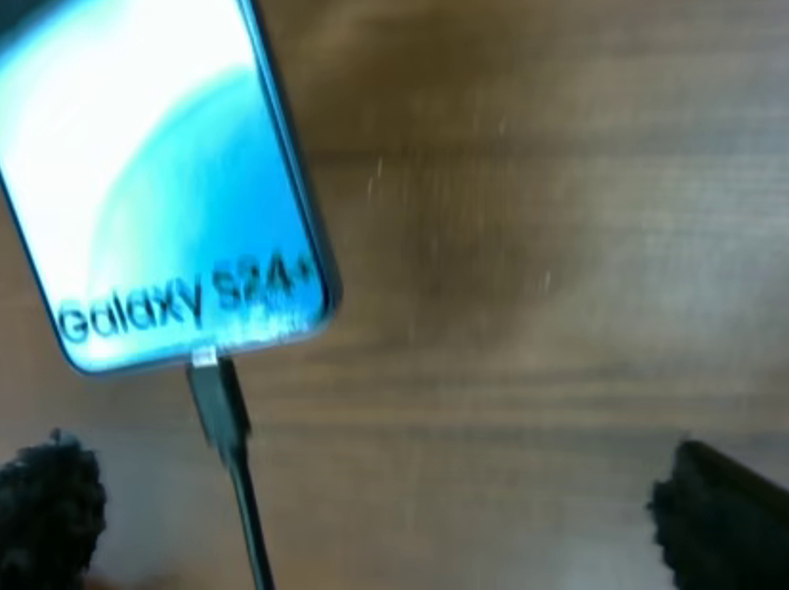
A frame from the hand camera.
Question: In the wrist camera, up or down from the end effector centerline, how far is the phone (cm)?
Answer: up: 4.0 cm

Question: Sideways move to line up with the phone, please. Give it in cm.
Answer: left: 5.6 cm

Question: How far past the fingertips, in the pointing direction, is the phone (cm)?
Answer: 6.1 cm

